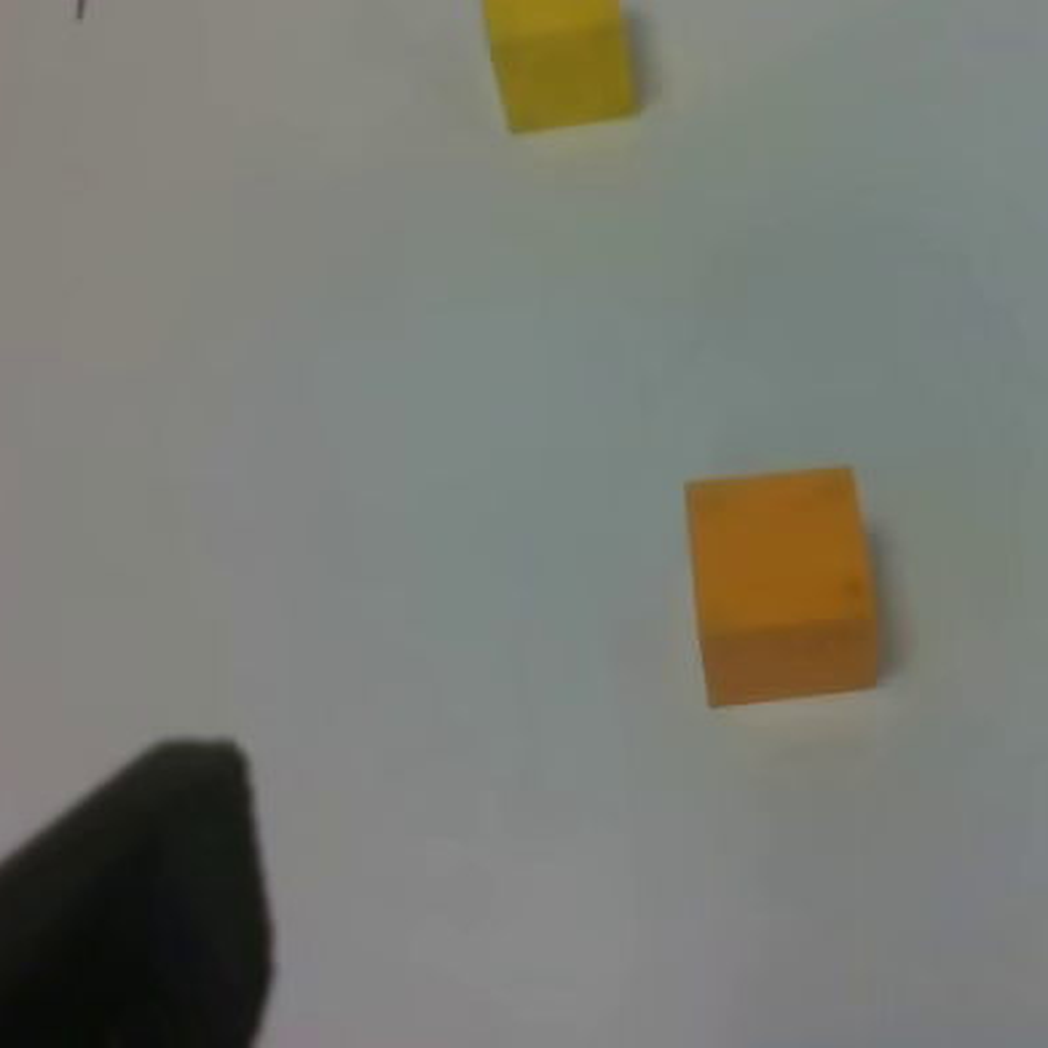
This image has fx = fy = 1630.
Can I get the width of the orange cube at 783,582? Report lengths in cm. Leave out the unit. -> 3.9
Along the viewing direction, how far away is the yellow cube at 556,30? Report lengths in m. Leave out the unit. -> 0.468
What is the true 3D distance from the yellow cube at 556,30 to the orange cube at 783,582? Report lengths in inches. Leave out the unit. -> 7.6
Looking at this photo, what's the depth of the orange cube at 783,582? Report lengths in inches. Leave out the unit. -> 14.1
